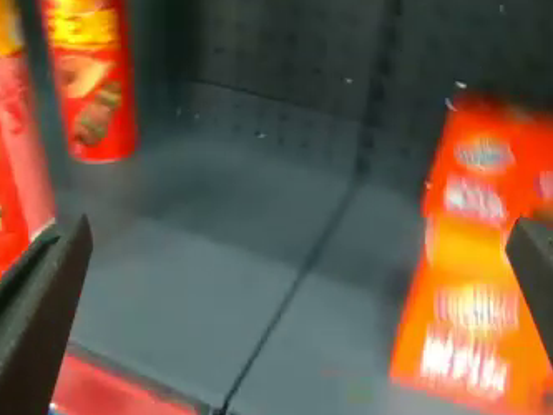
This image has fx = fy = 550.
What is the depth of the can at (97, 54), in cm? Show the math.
Physical size ≈ 6.4 cm
Edge pixels: (52, 58), (127, 52)
Apparent size = sqrt((127 - 52)^2 + (58 - 52)^2) = 75 px
Depth = focal length * physical size / apparent size = 550 * 6.4 / 75 = 46.9 cm
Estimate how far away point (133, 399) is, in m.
0.337
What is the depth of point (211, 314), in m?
0.386
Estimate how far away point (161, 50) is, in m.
0.572
